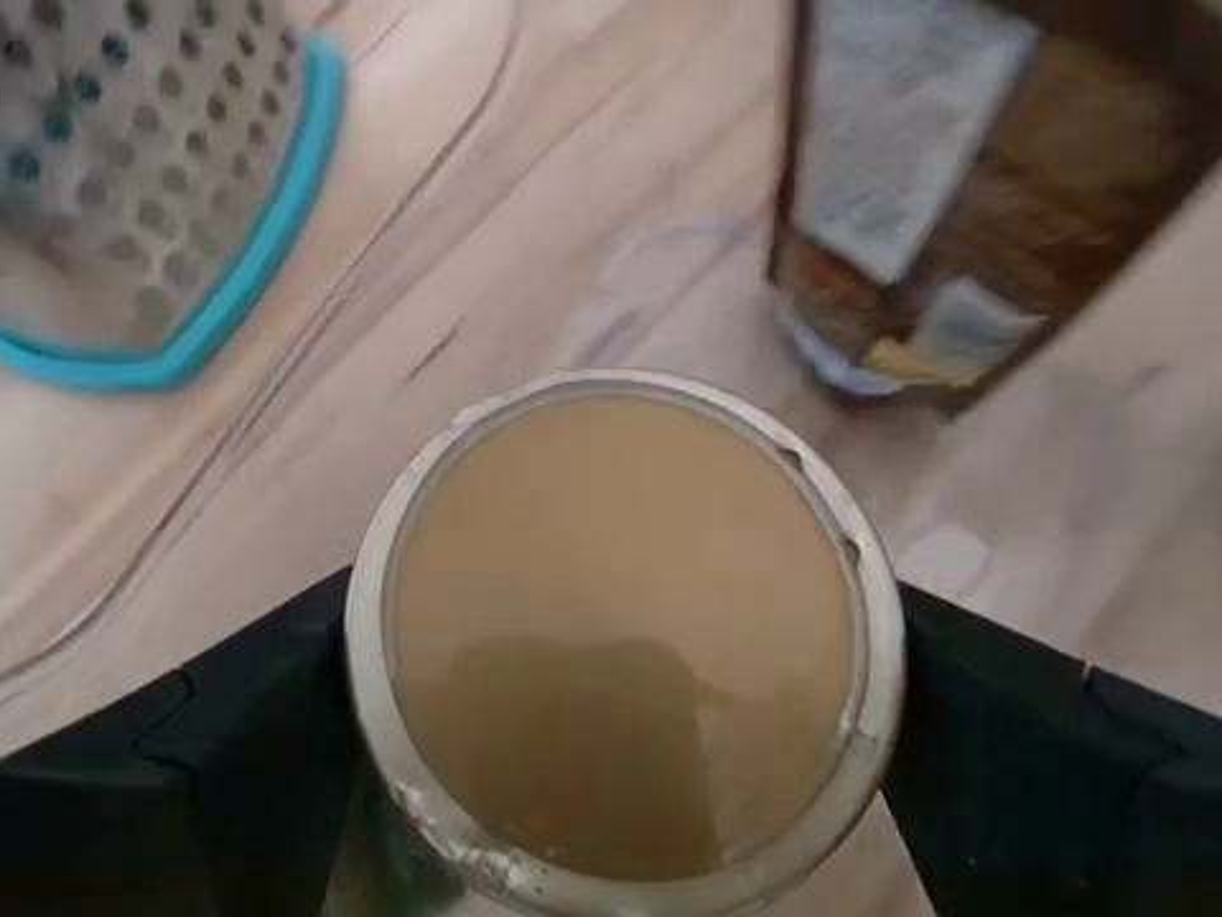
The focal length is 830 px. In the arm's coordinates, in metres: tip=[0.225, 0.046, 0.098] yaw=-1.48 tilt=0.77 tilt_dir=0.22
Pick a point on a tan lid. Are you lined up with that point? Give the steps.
Tan lid: at (622, 612)
Spot straight below the gripper: (612, 609)
Error right in the image ≈ 0.001 m
Error up in the image ≈ -0.006 m
Image right, in the arm's axes = (cos(yaw), sin(yaw)) = (cos(-1.48), sin(-1.48)) = (0.091, -0.996)
Image up, in the arm's axes = (-sin(yaw), cos(yaw)) = (0.996, 0.091)
Move = error right · image right + error up · image up = 0.001 · (0.091, -0.996) + (-0.006) · (0.996, 0.091) = (-0.006, -0.002) m
New position = tip + move = (0.225, 0.046) + (-0.006, -0.002) = (0.219, 0.044) m
Length of the move = √((-0.006)² + (-0.002)²) = 0.006 m
Lined up (within 0.02 m)? 0.006 < 0.02, so yes
